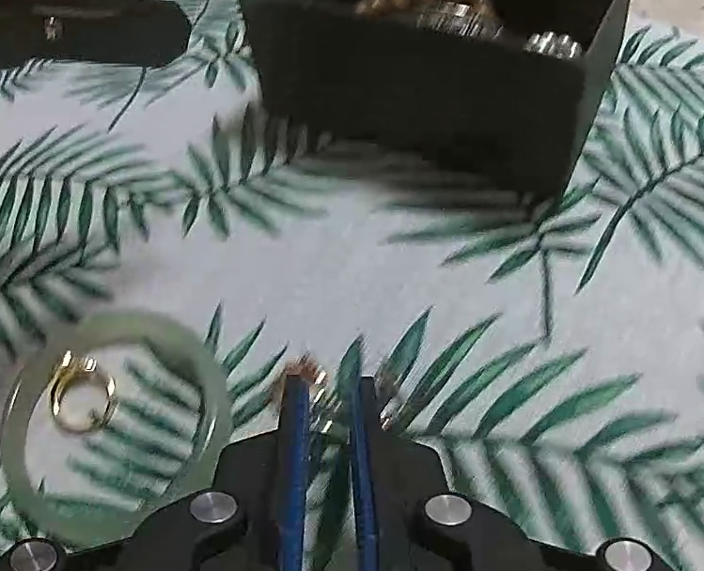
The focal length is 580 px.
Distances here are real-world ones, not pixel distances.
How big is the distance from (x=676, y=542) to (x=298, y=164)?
0.177 meters

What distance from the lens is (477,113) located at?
17.6cm

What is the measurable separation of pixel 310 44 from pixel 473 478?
0.150 meters

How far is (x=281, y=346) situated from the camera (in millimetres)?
164

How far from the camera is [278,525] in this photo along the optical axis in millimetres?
80

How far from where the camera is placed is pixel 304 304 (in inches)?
6.80

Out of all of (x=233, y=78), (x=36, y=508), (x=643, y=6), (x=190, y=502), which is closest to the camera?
(x=190, y=502)

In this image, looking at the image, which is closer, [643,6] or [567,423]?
[567,423]

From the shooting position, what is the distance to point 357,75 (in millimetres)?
192

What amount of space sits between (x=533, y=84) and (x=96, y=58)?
0.120 meters

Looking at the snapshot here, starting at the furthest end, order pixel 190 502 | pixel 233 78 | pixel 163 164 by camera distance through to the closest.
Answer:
pixel 233 78 → pixel 163 164 → pixel 190 502

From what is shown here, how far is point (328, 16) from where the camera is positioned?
177 millimetres

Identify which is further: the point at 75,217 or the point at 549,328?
the point at 75,217

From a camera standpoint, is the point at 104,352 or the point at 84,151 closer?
the point at 104,352

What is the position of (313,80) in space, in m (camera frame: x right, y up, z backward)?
(-0.014, 0.076, -0.205)

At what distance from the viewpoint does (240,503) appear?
81mm

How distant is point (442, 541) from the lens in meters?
0.077

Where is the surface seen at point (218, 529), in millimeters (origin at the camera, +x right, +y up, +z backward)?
(-18, -34, -75)

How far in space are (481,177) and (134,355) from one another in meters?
0.130

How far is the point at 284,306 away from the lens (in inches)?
6.80

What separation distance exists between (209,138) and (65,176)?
6.6cm

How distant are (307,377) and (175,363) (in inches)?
1.56

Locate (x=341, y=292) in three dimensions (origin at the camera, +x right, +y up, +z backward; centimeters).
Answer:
(-0.3, -0.2, -17.4)
